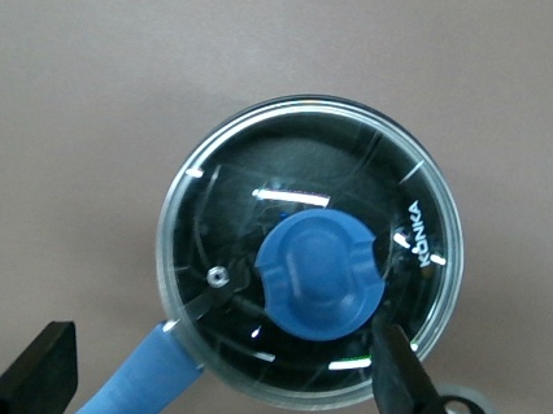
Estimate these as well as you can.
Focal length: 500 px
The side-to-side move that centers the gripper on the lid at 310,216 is 3.4 cm right.
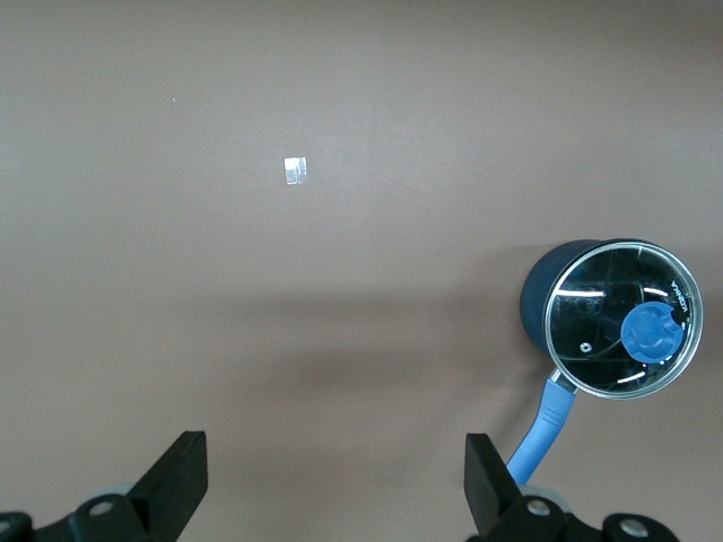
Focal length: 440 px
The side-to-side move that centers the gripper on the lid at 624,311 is 27.6 cm right.
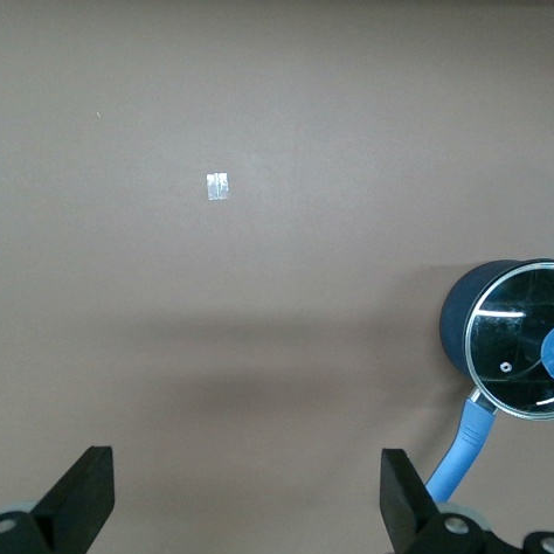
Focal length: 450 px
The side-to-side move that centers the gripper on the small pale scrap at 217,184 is 6.0 cm left.
